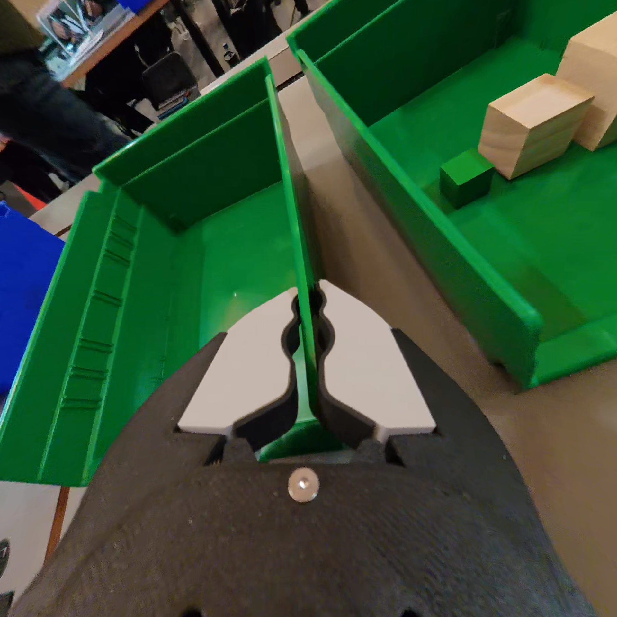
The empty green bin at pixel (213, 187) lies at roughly 30 cm from the camera.
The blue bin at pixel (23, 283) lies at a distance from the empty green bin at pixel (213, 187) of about 36 cm.
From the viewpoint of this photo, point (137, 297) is 26 cm away.
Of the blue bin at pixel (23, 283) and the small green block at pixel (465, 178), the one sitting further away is the blue bin.
